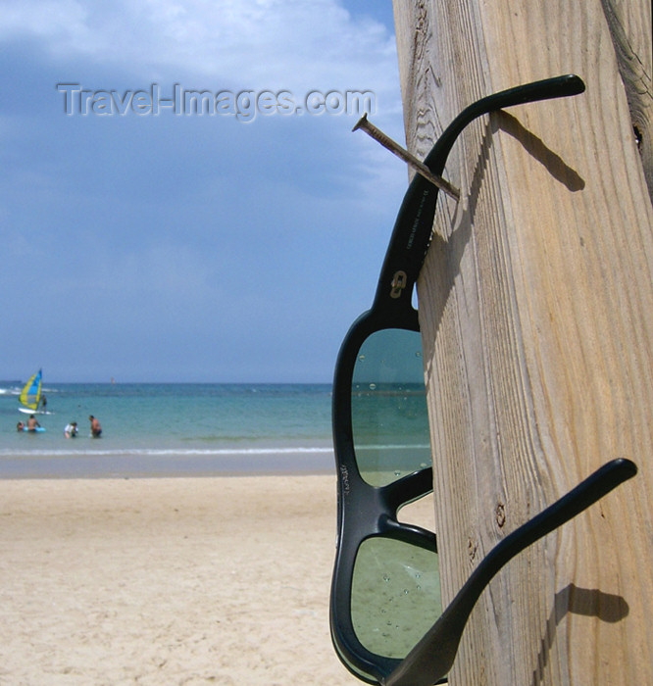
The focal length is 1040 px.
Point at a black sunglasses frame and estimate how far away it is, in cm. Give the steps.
Location: (393, 315)
Endpoints: (344, 662), (472, 104)
Size in pixels = sqrt((472 - 344)**2 + (662 - 104)**2) = 572 px
Physical size ~ 20.0 cm
Distance from the camera = focal length * physical size / size in pixels = 1040 * 20.0 / 572 = 36.4 cm
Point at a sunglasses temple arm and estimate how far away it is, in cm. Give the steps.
Location: (501, 103)
Endpoints: (425, 160), (574, 73)
Size in pixels = sqrt((574 - 425)**2 + (160 - 73)**2) = 173 px
Physical size ~ 5.0 cm
Distance from the camera = focal length * physical size / size in pixels = 1040 * 5.0 / 173 = 30.1 cm
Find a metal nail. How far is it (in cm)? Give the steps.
Location: (405, 156)
Endpoints: (358, 121), (459, 197)
Size in pixels = sqrt((459 - 358)**2 + (197 - 121)**2) = 126 px
Physical size ~ 3.9 cm
Distance from the camera = focal length * physical size / size in pixels = 1040 * 3.9 / 126 = 32.2 cm
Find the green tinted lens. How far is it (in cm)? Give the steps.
Location: (390, 407)
Endpoints: (390, 481), (392, 328)
Size in pixels = sqrt((392 - 390)**2 + (481 - 328)**2) = 153 px
Physical size ~ 5.7 cm
Distance from the camera = focal length * physical size / size in pixels = 1040 * 5.7 / 153 = 38.7 cm
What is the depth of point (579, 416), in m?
0.279
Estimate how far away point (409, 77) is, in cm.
36.7
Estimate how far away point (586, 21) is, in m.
0.322
